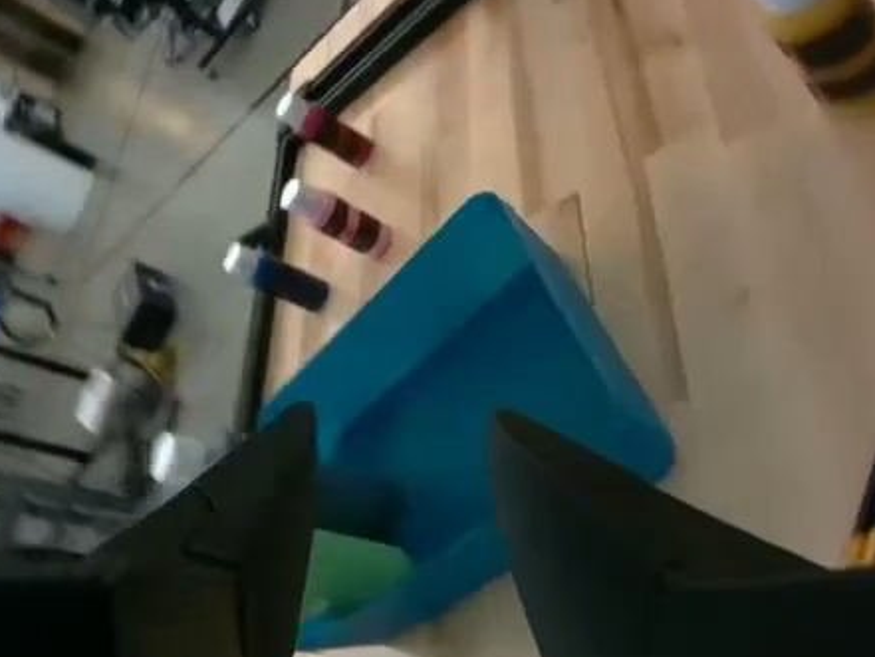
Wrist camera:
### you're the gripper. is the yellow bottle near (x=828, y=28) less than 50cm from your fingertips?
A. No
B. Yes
B

